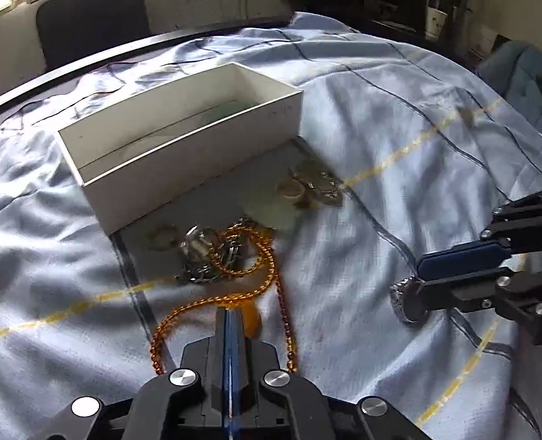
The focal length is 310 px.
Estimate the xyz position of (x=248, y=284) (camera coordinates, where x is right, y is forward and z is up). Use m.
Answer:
(-0.013, 0.173, -0.037)

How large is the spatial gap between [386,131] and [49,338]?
1.074 ft

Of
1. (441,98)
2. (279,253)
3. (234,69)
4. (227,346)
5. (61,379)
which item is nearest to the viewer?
(227,346)

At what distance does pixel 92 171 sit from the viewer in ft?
0.753

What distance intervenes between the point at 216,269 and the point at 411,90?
0.337 m

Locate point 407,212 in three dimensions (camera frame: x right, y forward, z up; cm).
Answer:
(10.3, 21.8, 0.7)

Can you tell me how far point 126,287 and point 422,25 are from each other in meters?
1.448

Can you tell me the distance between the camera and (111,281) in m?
0.162

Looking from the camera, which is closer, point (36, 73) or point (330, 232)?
point (330, 232)

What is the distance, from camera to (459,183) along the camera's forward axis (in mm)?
248

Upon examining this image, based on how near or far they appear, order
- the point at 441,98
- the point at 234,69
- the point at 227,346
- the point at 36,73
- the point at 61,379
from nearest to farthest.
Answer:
the point at 227,346 → the point at 61,379 → the point at 234,69 → the point at 441,98 → the point at 36,73

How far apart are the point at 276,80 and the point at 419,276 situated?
0.194m

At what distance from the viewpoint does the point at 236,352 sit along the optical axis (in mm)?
88

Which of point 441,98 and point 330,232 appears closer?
point 330,232

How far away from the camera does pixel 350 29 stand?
55.1cm

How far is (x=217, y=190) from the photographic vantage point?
22.1 cm

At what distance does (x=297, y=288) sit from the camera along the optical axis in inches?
6.90

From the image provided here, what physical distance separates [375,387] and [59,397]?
0.541 feet

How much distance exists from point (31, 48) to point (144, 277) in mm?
1229

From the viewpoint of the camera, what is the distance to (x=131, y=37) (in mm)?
970

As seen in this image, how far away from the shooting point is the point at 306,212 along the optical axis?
213mm

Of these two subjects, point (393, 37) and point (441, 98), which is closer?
point (441, 98)

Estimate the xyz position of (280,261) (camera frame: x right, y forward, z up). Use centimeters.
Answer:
(0.6, 18.6, -2.5)
